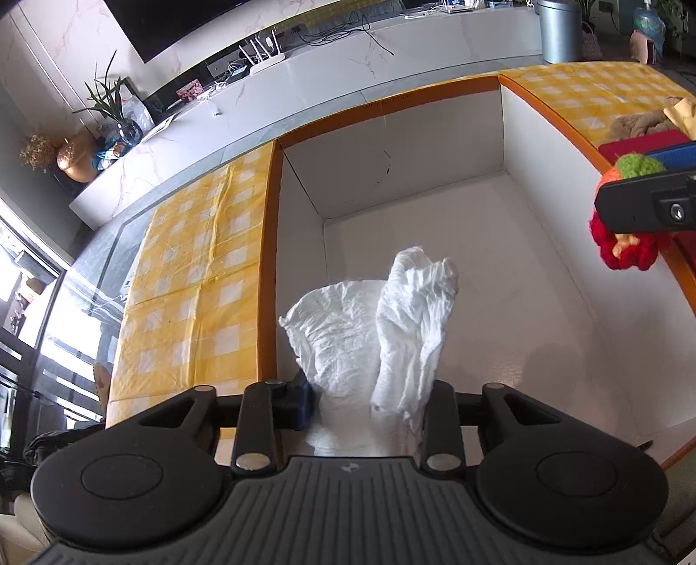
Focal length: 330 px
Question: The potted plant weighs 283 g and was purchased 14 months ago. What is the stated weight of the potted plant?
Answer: 283 g

Question: Which one is more in the foreground, the point seen at (627,254) or the surface at (137,77)? Tell me briefly.
Answer: Going with the point seen at (627,254).

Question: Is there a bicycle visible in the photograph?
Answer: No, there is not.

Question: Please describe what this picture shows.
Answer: A black gripper is positioned with a crumpled white cloth between its jaws, above a white-lined open box with orange-brown edges, on a surface with a yellow checked covering in an indoor room.

Question: How far into the scene is the crumpled white cloth seen at (370,330), counting from the camera? [centimeters] Tell me briefly.
Answer: 10.6 cm, roughly.

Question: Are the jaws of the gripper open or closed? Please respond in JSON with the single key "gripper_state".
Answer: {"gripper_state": "open"}

